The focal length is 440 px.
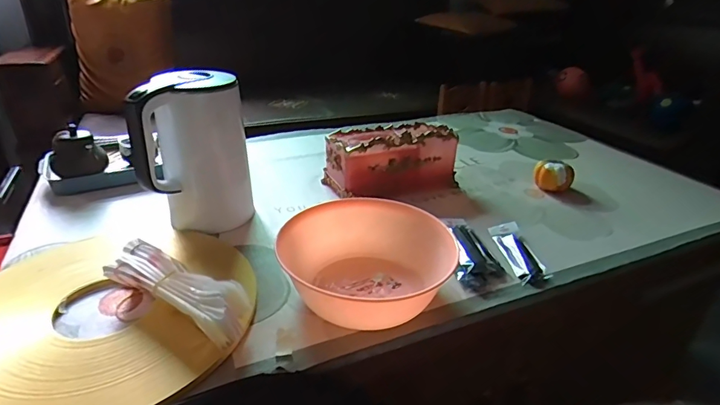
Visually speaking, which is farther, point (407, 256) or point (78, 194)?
point (78, 194)

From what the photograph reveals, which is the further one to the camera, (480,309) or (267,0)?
(267,0)

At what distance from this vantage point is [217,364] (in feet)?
1.686

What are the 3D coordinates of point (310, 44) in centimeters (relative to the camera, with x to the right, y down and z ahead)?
(-25.0, -79.1, 220.2)

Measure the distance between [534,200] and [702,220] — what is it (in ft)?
1.746

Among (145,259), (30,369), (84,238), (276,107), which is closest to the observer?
(30,369)

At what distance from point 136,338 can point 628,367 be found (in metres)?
1.101

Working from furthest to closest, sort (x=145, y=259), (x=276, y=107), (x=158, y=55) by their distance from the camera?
(x=276, y=107) > (x=158, y=55) > (x=145, y=259)

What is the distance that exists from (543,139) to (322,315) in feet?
3.038

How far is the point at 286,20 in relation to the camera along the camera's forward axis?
7.143 ft

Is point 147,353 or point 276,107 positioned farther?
point 276,107

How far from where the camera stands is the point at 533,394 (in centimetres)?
76.9

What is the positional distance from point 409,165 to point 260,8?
1.639 metres

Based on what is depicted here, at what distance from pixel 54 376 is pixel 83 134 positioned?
56.4 centimetres

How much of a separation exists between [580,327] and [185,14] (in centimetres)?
205.9

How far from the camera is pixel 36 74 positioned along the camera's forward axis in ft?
4.548

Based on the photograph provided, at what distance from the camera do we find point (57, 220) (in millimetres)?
784

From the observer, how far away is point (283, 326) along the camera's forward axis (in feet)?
1.838

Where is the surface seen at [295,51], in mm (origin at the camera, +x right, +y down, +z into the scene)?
(-324, -763, 2217)

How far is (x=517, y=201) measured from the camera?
941 millimetres

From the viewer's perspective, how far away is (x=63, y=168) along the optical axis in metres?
0.868

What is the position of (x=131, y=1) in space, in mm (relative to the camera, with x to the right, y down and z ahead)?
(-882, -775, 1697)

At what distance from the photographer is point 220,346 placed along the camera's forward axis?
1.670ft
